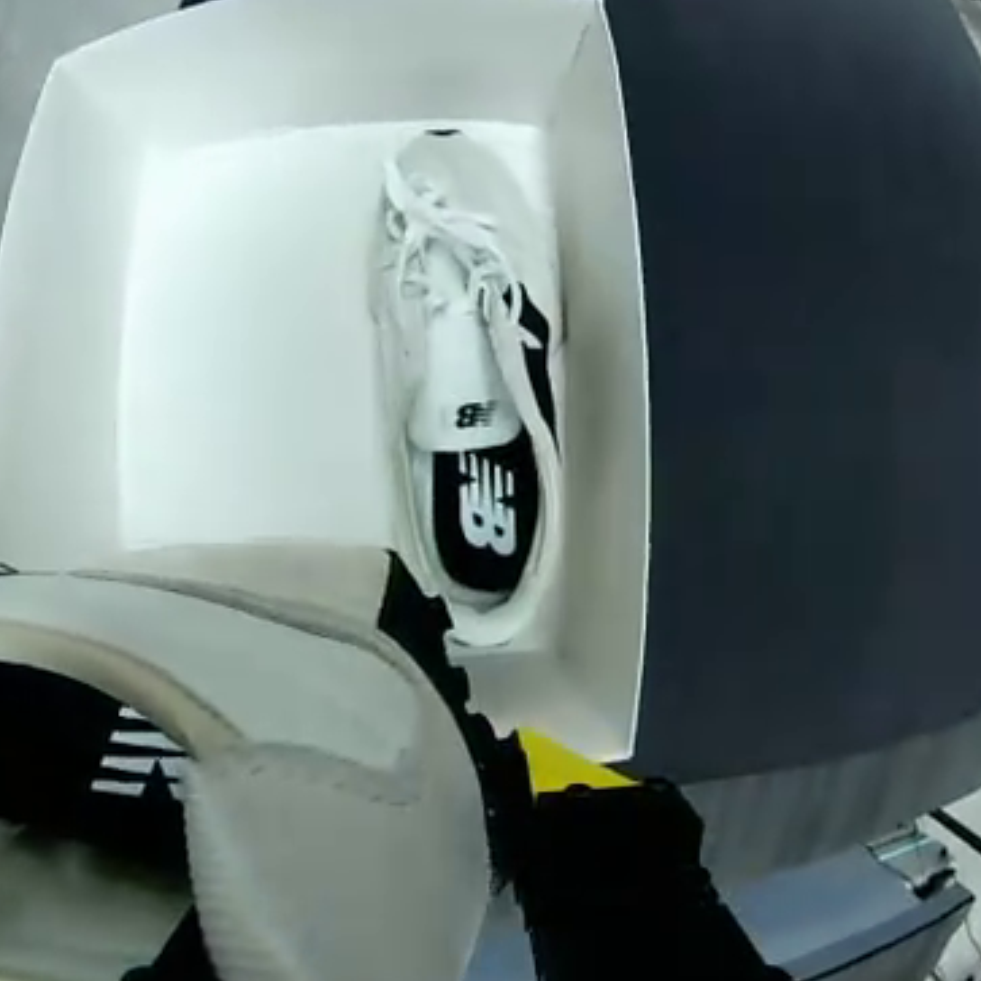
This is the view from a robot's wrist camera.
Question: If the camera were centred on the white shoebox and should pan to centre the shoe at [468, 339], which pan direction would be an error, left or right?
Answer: left

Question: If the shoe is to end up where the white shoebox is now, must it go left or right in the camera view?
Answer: left

